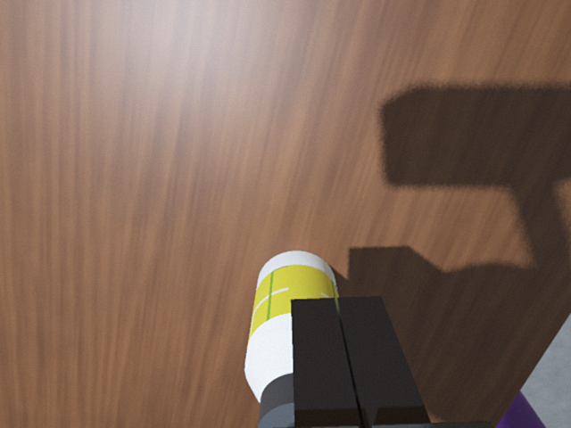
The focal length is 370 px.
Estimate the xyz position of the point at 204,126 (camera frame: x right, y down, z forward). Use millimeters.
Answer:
(-40, -43, 182)

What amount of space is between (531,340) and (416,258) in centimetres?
9.7

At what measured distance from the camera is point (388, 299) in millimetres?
219

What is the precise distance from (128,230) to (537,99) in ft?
0.71

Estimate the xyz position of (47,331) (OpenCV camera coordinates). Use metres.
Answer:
(-0.148, 0.073, 0.232)

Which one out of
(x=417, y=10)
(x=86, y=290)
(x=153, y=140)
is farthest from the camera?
(x=86, y=290)

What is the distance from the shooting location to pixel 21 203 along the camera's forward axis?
0.654 feet

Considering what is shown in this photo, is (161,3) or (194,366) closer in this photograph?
(161,3)

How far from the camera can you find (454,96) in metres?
0.17

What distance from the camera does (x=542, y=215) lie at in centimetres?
19.8

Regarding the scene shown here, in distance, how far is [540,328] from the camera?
0.23m

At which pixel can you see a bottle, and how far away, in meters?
(276, 330), 0.150 meters

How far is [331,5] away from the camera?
162 millimetres

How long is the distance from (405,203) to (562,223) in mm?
86

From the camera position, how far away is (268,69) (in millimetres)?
172

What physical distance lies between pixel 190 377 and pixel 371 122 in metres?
0.20

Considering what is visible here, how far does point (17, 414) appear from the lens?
0.854 ft

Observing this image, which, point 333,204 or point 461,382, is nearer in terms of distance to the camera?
point 333,204
